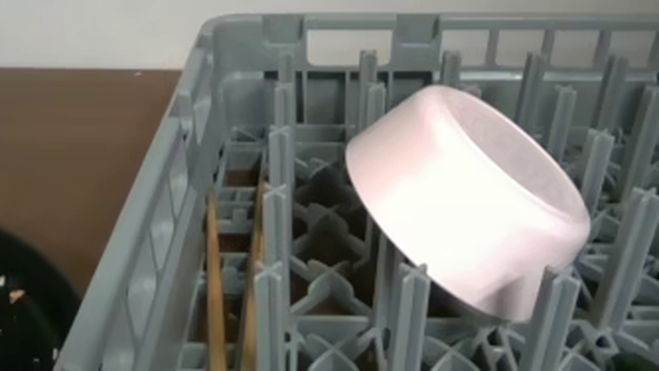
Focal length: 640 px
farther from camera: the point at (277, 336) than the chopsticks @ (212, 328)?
Nope.
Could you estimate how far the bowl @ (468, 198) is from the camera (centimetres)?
26.9 cm.
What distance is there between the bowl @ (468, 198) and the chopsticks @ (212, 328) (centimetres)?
13.8 cm.
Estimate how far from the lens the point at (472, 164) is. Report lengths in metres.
0.271 m.
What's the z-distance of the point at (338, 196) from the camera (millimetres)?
413 mm.
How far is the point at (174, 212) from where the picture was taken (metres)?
0.302 m.
